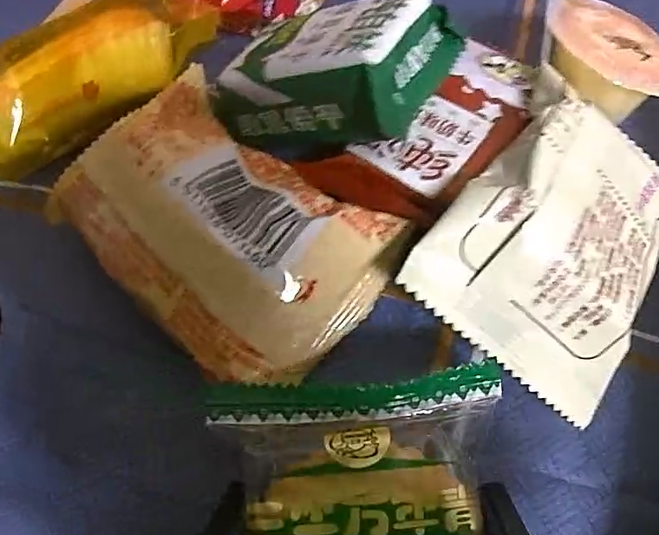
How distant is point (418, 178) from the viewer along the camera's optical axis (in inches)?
5.14

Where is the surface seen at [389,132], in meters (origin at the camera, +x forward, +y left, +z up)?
(0.122, -0.014, 0.032)

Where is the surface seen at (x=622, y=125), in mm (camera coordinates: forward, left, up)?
(163, -101, 54)

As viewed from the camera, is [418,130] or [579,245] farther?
[418,130]

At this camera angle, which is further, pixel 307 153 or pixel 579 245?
pixel 307 153

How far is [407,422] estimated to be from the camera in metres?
0.10

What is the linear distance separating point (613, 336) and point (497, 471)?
0.04 metres

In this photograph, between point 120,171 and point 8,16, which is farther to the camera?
point 8,16

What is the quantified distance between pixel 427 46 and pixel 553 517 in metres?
0.12

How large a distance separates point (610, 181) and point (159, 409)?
5.22 inches

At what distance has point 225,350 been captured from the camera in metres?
0.12

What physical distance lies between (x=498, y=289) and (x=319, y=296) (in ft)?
0.13

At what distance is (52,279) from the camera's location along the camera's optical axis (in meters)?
0.16

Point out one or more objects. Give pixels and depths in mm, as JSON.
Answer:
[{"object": "green carton pack", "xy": [351, 61], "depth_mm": 118}, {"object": "pale sachet", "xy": [552, 263], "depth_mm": 111}, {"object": "beige cracker pack", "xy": [231, 244], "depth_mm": 118}, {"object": "yellow packet", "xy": [62, 90], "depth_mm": 148}, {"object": "jelly cup", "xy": [610, 61], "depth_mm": 131}]

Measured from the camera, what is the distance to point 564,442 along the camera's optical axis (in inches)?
4.71

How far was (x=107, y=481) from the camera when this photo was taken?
128 mm

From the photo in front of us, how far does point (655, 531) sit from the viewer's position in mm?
106

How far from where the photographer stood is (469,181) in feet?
0.42
